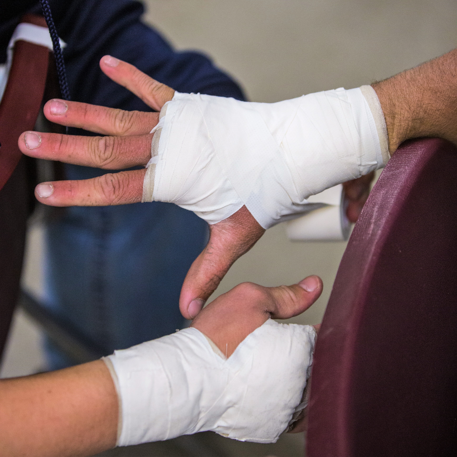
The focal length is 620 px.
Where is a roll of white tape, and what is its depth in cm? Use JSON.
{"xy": [322, 219], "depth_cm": 46.7}
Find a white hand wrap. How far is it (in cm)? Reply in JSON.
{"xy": [263, 151], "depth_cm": 40.1}
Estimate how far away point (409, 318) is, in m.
0.323
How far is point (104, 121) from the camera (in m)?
0.422
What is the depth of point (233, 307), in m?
0.372
